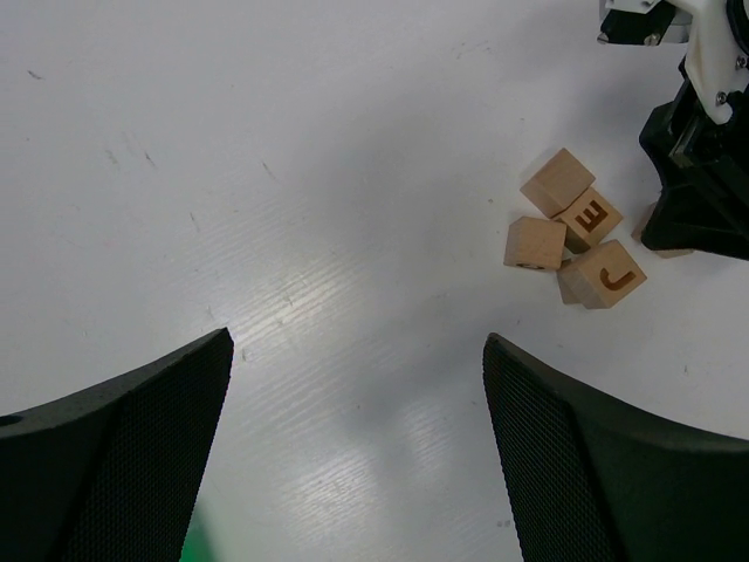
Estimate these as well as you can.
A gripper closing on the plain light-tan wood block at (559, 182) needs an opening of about 38mm.
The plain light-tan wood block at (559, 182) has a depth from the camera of 296mm.
